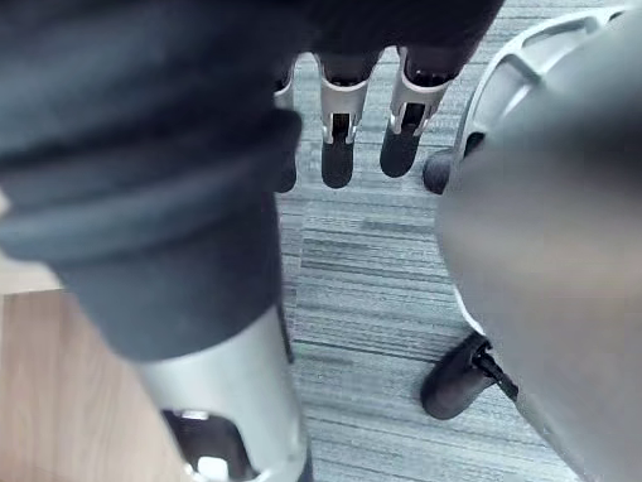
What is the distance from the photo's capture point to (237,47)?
0.156 ft

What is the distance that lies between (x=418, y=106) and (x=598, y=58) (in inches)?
2.56

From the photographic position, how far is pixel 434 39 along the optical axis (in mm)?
80

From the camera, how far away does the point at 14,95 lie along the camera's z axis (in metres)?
0.040

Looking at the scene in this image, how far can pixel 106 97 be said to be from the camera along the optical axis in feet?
0.135

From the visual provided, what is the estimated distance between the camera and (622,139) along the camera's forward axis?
11.5cm

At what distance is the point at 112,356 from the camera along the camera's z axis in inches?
21.84

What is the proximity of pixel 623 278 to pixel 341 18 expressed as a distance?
0.098 metres

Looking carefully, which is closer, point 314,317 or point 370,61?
point 370,61

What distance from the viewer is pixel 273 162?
5.5cm

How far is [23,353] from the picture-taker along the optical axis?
571 millimetres

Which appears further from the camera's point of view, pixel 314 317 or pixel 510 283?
pixel 314 317

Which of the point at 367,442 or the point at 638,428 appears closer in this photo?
the point at 638,428

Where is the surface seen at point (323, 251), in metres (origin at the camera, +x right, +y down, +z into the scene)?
(0.003, 0.017, 0.594)

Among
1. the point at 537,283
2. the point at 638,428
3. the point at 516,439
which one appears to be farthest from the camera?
the point at 516,439

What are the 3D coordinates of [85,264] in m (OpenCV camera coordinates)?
(-0.030, 0.003, 0.046)

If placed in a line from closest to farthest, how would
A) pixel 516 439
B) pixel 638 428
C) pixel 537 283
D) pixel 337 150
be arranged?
pixel 638 428 → pixel 537 283 → pixel 337 150 → pixel 516 439

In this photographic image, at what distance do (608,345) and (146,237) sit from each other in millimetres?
124

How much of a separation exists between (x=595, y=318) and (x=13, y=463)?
0.818 metres

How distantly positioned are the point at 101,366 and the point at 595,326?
2.071ft

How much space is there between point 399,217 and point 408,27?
0.517 m

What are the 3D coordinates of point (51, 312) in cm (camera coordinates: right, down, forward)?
(-42.8, 11.2, 56.7)

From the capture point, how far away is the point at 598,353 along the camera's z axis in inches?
4.45
